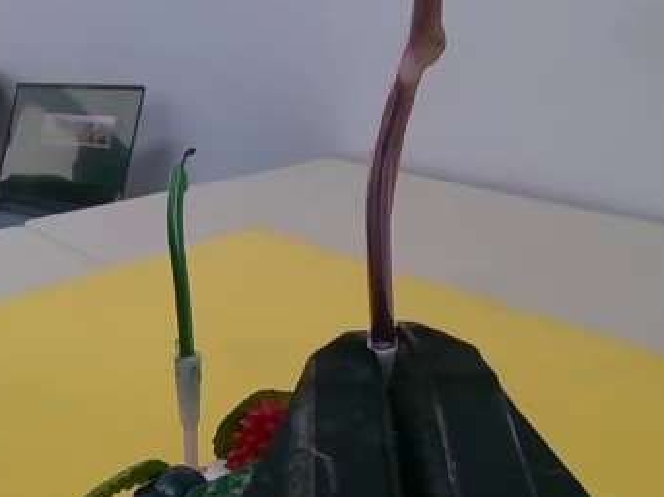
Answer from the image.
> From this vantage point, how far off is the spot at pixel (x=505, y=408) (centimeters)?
7.5 cm.
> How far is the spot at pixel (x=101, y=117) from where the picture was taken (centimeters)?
113.7 cm.
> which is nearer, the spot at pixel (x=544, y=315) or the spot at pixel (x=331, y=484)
The spot at pixel (x=331, y=484).
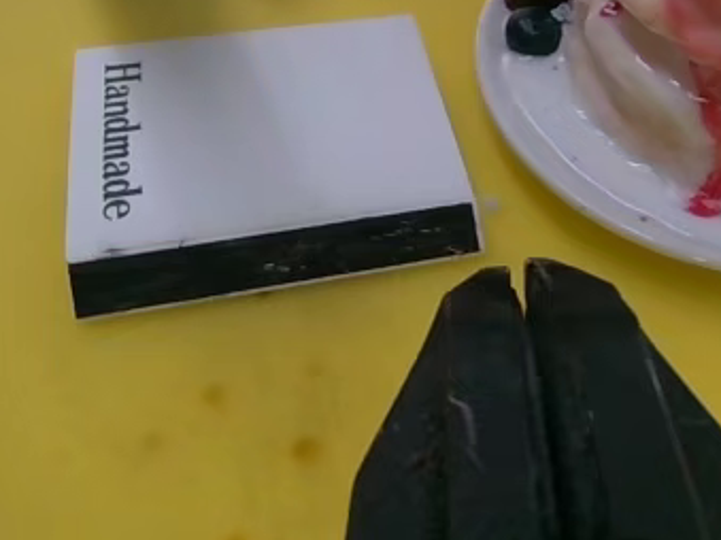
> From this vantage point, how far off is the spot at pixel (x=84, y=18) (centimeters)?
22.0 cm.
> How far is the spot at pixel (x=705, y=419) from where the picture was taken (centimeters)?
6.7 cm.
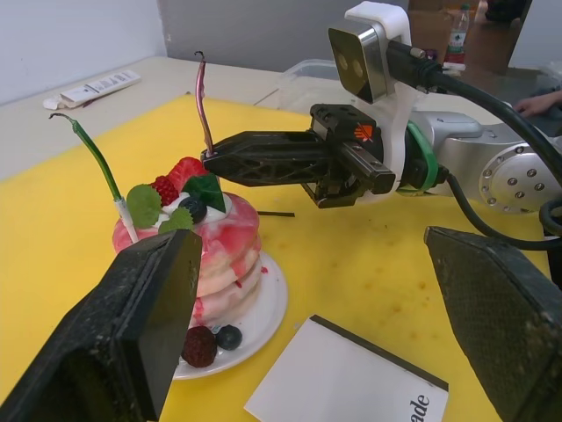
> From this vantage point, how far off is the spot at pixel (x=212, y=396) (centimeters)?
18.8 cm.
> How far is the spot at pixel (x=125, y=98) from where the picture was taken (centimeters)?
62.4 cm.
